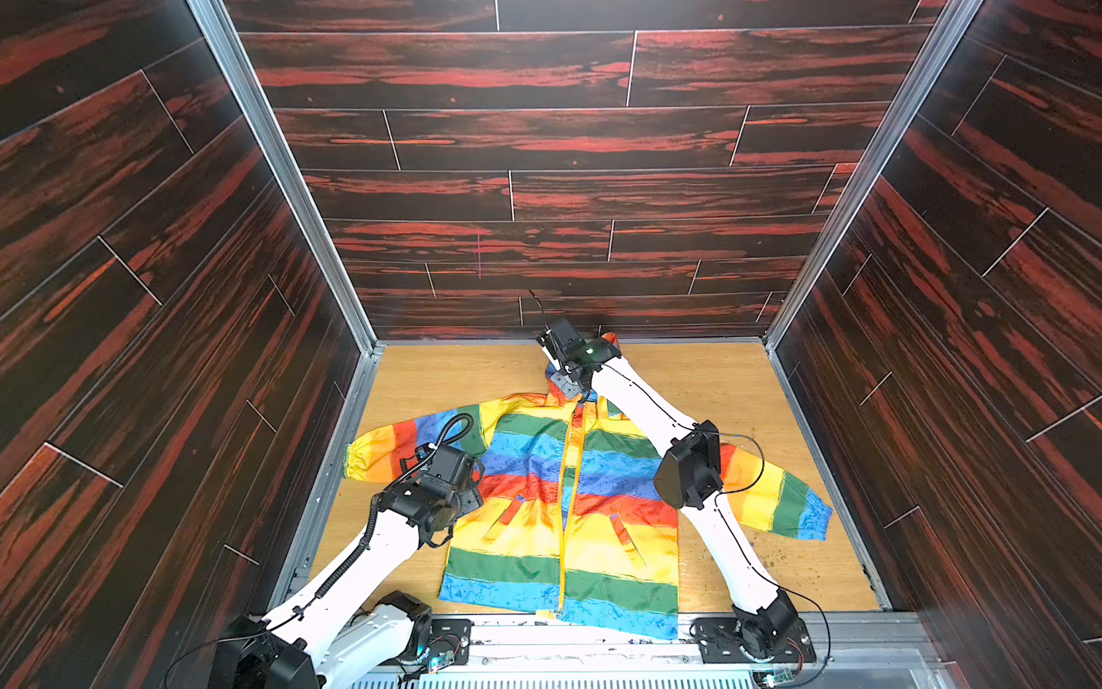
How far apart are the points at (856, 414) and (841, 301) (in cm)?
26.1
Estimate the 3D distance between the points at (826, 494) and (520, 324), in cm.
85.6
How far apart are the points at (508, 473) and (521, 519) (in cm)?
11.3
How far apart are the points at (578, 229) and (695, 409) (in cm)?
52.4
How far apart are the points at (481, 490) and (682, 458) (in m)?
0.493
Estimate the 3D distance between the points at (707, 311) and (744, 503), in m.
0.529
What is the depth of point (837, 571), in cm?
83.5
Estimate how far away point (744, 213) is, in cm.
94.4
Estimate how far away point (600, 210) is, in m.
0.926
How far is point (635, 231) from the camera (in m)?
0.965
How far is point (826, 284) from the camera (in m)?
1.014
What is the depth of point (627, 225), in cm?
95.4
